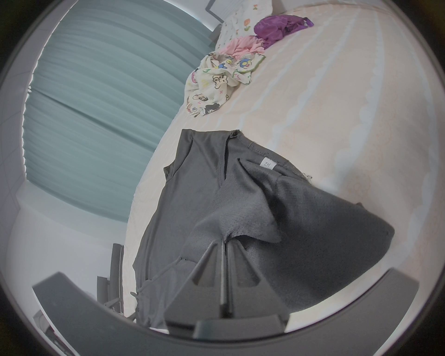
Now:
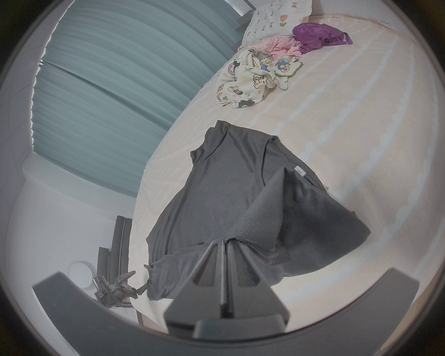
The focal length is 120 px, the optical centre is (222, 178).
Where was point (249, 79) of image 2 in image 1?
[209, 81]
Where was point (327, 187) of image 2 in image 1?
[309, 175]
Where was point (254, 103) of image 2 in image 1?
[219, 106]
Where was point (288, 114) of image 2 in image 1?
[251, 105]
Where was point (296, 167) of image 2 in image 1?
[264, 160]
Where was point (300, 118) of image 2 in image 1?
[263, 104]
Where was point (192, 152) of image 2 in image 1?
[165, 168]
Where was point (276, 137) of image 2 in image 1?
[238, 131]
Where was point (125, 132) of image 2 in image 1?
[112, 157]
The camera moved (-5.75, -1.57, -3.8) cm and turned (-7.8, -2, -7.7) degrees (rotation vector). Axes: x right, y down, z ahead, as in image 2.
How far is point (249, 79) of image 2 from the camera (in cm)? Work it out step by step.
In image 1: (209, 81)
Lens distortion: too large to triangulate
Depth ≈ 24.4 cm
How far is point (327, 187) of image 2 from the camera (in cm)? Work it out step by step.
In image 1: (309, 175)
Lens distortion: too large to triangulate
Depth ≈ 12.5 cm
